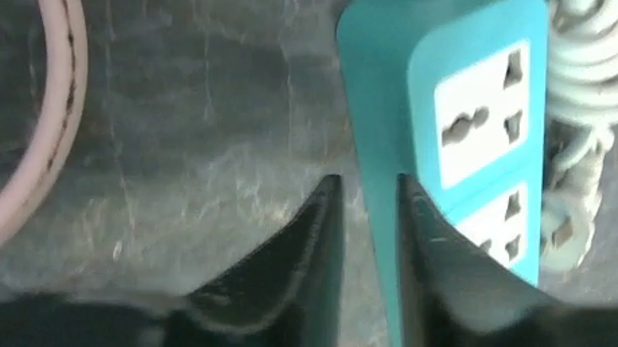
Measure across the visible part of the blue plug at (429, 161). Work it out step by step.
Actual size ≈ 5.5 cm
Edge pixels: (361, 173), (541, 142)
Size in pixels = sqrt((541 - 361)^2 + (173 - 142)^2) = 183 px
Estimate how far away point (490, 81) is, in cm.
15.3
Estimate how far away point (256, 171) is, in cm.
15.8
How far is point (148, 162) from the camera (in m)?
0.139
